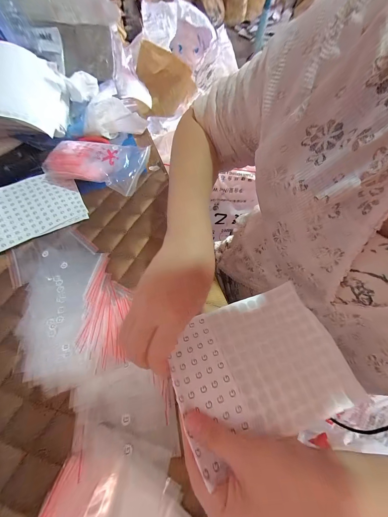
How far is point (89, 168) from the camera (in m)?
0.33
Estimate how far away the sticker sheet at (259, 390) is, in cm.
19.5
